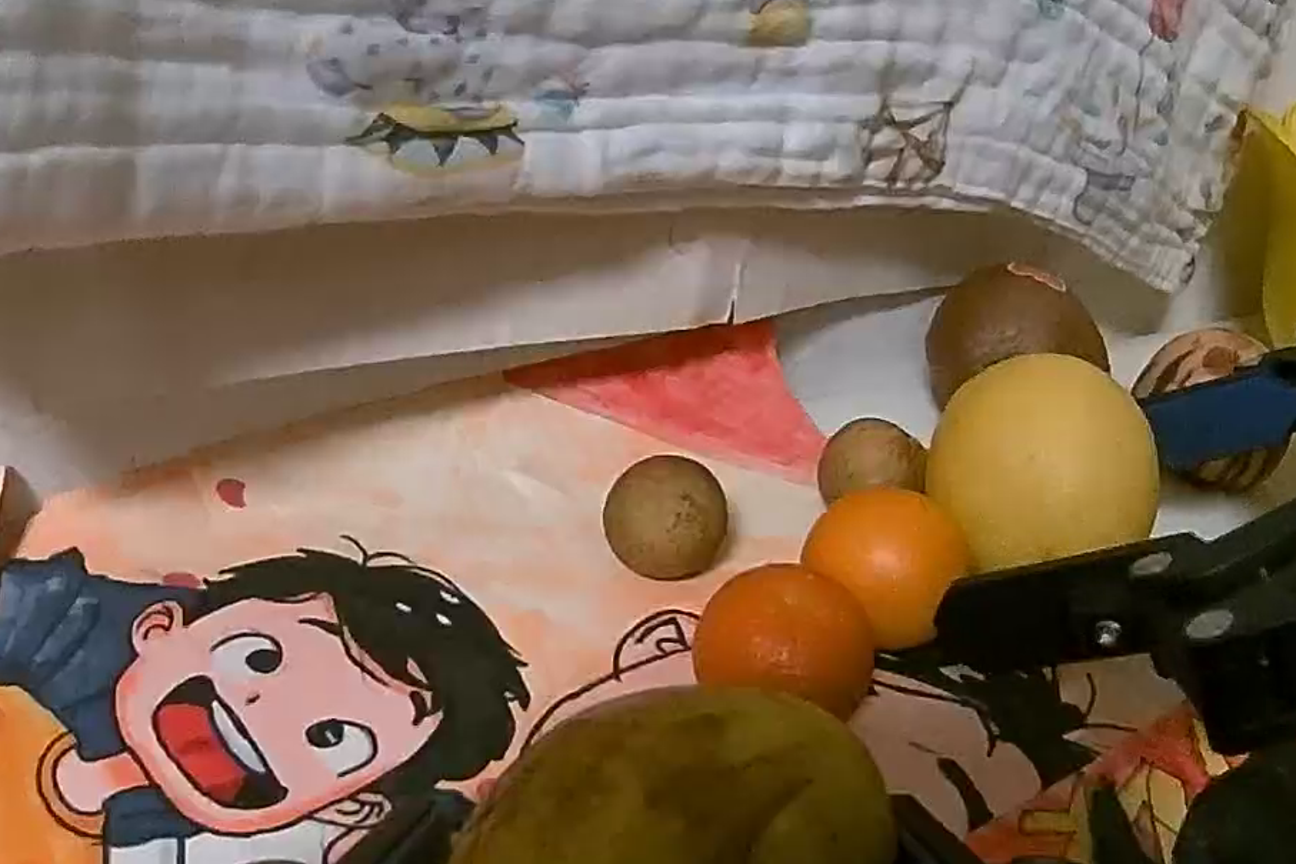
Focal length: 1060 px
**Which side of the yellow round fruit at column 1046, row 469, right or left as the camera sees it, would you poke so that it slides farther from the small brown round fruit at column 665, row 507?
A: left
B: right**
A

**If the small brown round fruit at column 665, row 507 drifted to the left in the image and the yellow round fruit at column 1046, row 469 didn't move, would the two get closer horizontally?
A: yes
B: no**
B

